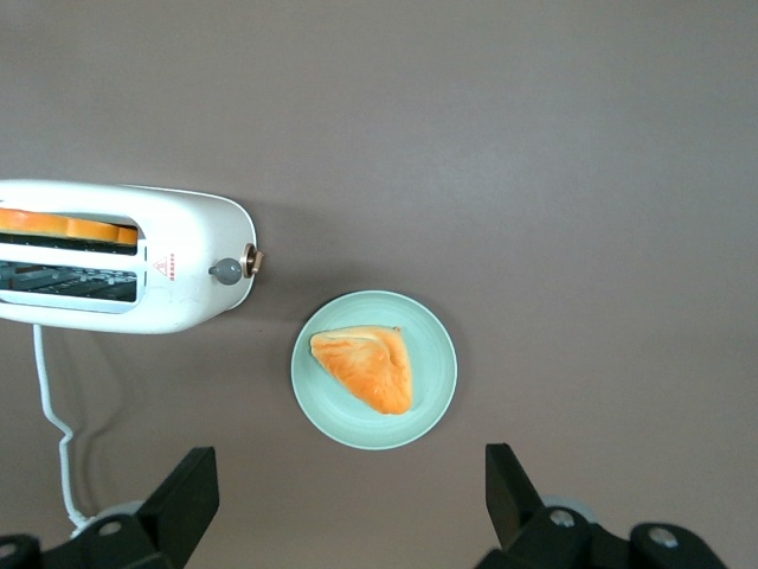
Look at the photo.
What is the distance between the camera and the slice at 367,356 in centimeters? Round it.
52 centimetres
Before I do anything, I need to know how wide the slice at 367,356 is. (Unit: centimeters) Round it.
10 centimetres
How far from the slice at 367,356 is the toaster at 187,267 in centimeters? Round it.
22 centimetres
